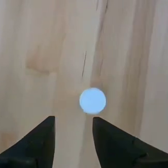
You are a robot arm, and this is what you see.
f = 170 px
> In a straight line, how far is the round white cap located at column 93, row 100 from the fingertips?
Looks like 65 millimetres.
